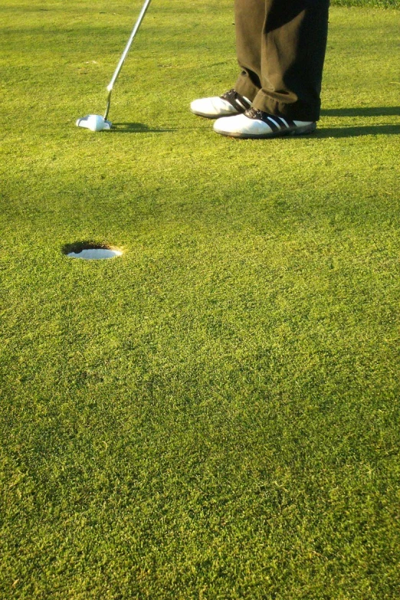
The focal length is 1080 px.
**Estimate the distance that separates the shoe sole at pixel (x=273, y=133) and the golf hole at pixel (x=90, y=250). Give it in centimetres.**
Looks like 79.1cm.

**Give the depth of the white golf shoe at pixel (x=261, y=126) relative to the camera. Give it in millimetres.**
2726mm, roughly.

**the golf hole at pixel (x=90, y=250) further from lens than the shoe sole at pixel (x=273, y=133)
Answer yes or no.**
No

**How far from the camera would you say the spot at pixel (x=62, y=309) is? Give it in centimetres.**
I'd say 196.0cm.

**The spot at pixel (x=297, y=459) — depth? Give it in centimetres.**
Looks like 170.7cm.

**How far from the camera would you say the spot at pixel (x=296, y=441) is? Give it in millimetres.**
Approximately 1730mm.

